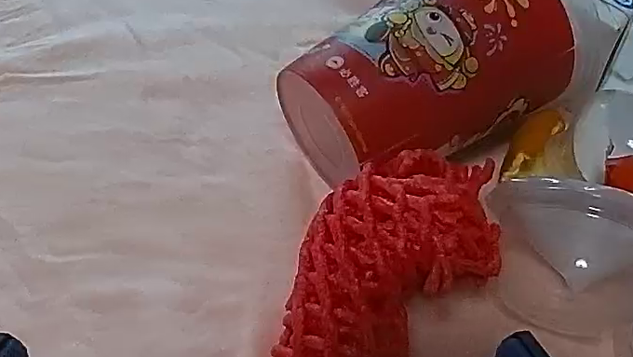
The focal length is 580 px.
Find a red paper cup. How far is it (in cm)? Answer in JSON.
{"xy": [467, 48], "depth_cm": 18.9}
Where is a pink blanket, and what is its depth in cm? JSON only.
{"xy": [63, 158], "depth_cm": 24.4}
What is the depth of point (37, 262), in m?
0.209
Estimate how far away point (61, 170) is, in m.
0.240
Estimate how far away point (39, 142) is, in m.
0.252
